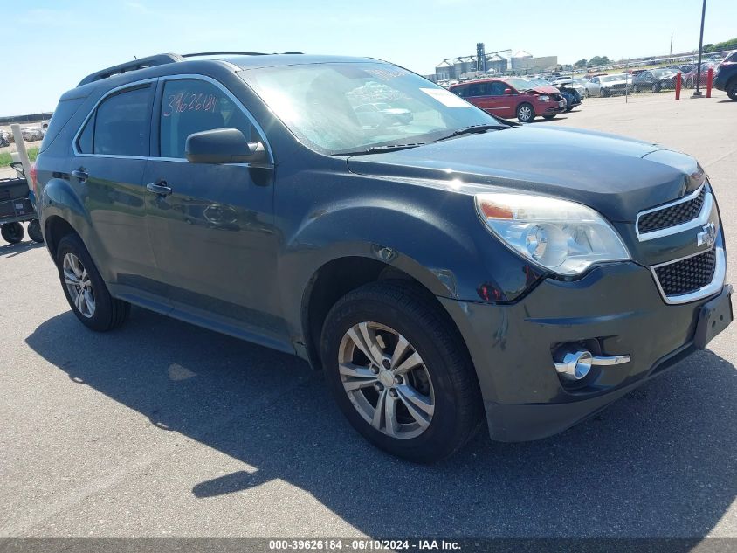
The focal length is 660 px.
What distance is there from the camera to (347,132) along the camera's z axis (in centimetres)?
343

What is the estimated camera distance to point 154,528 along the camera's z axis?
9.02ft

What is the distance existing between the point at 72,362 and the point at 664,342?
393 centimetres

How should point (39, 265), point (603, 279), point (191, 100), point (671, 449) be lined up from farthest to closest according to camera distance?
point (39, 265), point (191, 100), point (671, 449), point (603, 279)

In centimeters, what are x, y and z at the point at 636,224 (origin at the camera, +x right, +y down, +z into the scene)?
(104, -20, 255)

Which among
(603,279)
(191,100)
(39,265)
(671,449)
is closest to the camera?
(603,279)

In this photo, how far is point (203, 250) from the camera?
3663 millimetres

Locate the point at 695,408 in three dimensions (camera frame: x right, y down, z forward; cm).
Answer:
(158, 64, 318)

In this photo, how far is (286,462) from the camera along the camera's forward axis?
3137 mm

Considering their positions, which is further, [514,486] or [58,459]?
[58,459]

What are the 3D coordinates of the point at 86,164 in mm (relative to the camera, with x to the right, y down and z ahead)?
(-1990, -788, 4642)

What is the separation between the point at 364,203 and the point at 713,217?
63.4 inches

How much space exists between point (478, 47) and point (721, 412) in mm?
67519

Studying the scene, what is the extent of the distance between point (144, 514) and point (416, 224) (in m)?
1.71

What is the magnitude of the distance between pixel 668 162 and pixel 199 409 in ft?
9.10

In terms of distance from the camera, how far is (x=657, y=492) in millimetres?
2634

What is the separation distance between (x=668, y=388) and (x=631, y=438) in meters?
0.53

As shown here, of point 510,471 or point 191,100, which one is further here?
point 191,100

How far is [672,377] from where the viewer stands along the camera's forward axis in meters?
3.49

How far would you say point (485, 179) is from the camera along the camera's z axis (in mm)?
2697

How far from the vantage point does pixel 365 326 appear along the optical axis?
9.65 ft

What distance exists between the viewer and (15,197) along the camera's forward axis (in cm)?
924

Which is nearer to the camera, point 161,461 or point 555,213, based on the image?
point 555,213
